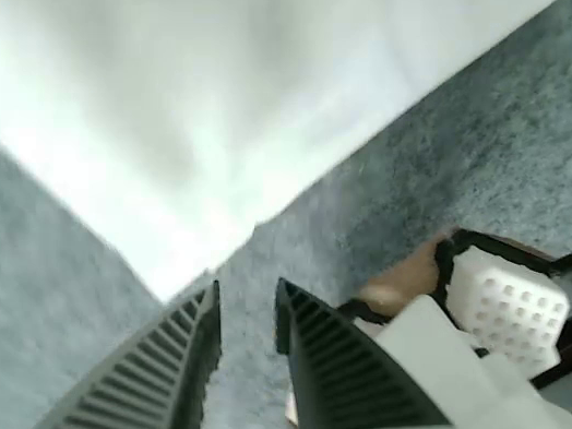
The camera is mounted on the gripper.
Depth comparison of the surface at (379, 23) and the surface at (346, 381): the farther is the surface at (379, 23).
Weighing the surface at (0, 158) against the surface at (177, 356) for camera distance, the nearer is the surface at (177, 356).
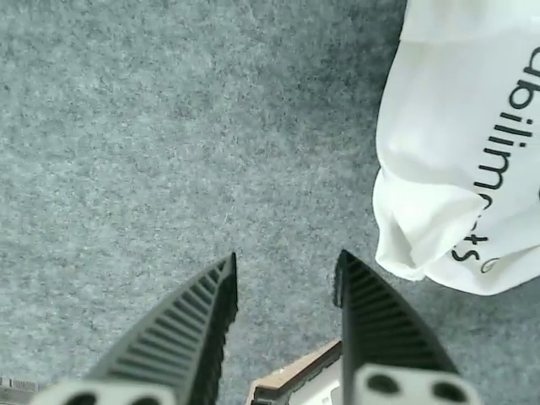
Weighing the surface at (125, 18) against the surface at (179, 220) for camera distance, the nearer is the surface at (125, 18).
